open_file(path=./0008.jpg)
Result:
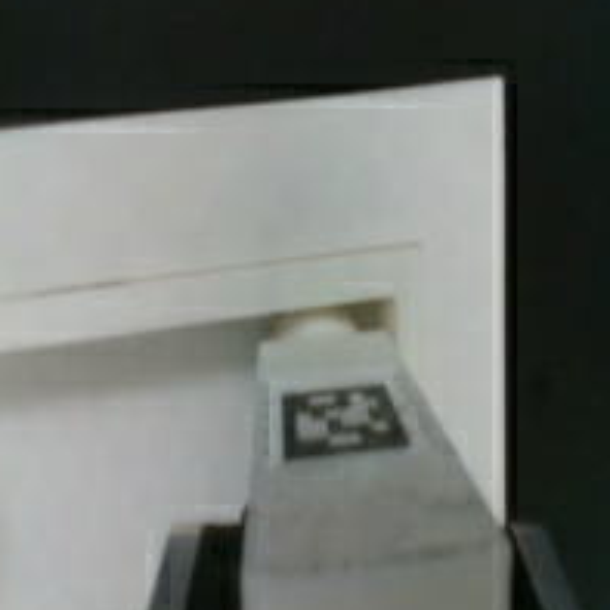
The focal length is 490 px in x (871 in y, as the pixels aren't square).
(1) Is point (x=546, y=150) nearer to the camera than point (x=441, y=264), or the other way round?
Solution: Looks like point (x=441, y=264).
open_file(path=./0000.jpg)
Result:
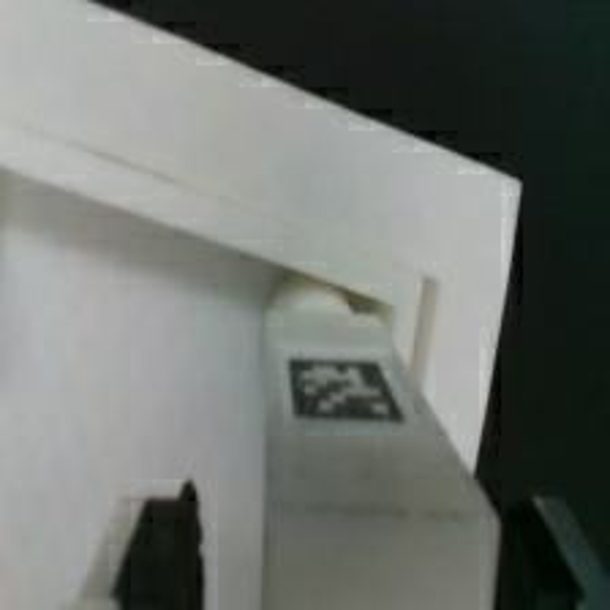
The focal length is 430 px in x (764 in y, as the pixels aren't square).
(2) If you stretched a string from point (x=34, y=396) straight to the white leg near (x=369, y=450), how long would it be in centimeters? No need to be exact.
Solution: Straight line: 12 cm.
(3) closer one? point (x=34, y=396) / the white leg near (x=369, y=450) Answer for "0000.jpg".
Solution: The nearer one is the white leg near (x=369, y=450).
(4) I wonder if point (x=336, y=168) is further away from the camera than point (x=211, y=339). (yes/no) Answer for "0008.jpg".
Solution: no
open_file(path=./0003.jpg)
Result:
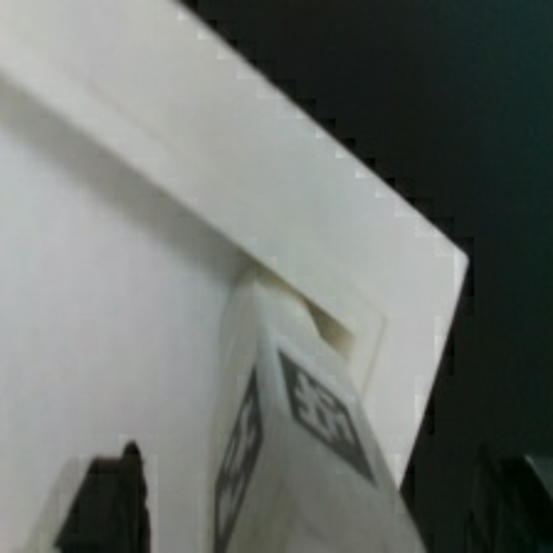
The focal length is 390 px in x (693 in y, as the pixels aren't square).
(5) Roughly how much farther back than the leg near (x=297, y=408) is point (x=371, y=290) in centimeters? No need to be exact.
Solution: Point (x=371, y=290) is farther by 4 cm.
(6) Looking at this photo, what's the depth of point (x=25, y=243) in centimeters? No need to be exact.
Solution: Roughly 13 cm from the viewpoint.
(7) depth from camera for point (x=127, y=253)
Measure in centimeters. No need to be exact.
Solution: Estimated at 13 cm.
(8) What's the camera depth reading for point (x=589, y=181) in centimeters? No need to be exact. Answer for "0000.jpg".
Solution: 15 cm.
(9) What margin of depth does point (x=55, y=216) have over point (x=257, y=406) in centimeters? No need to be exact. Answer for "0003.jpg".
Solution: Depth difference is 6 cm.
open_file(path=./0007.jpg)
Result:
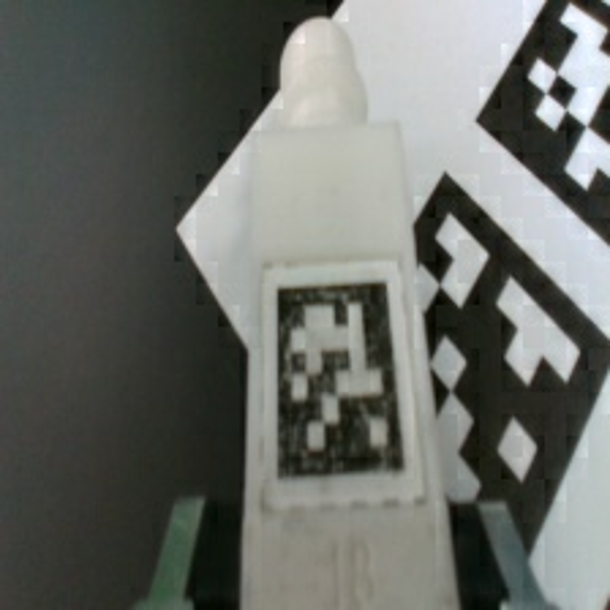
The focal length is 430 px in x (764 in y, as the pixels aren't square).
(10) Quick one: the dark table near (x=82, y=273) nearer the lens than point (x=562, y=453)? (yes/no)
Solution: no
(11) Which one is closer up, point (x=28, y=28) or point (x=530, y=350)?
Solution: Should be point (x=530, y=350).
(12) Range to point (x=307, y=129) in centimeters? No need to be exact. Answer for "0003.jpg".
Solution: The camera is 11 cm from point (x=307, y=129).
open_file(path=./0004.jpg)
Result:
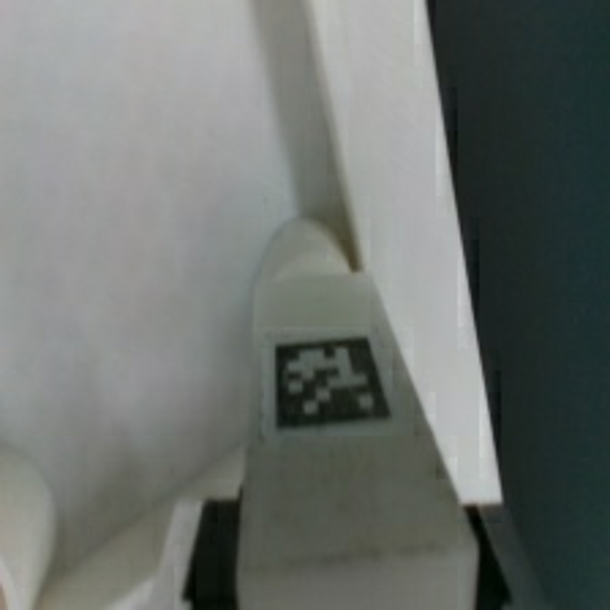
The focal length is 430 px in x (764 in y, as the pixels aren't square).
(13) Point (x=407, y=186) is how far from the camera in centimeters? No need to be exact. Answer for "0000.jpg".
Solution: 12 cm from the camera.
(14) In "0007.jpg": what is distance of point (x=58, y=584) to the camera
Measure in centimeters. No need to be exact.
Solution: About 10 cm.
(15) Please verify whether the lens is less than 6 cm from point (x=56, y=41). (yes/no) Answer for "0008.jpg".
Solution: no
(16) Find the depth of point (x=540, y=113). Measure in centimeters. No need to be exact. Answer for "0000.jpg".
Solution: That's 15 cm.
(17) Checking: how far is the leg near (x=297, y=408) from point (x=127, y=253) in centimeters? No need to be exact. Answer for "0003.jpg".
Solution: My estimate is 8 cm.
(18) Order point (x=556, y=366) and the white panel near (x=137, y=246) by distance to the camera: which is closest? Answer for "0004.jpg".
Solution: The nearer one is the white panel near (x=137, y=246).
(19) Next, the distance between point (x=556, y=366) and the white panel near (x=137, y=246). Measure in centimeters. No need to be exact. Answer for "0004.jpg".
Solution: The distance is about 16 cm.
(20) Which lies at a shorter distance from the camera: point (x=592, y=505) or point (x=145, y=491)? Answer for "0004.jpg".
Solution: Point (x=145, y=491), it seems.
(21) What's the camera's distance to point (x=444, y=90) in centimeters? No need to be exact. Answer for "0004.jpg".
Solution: Approximately 14 cm.
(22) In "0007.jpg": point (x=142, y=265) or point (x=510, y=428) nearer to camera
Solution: Point (x=510, y=428) is nearer the lens.
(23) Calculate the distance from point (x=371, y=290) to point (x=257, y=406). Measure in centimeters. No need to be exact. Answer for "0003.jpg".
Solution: Around 6 cm, point to point.
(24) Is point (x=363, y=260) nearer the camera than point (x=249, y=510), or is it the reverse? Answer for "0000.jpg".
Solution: Point (x=363, y=260) is closest.
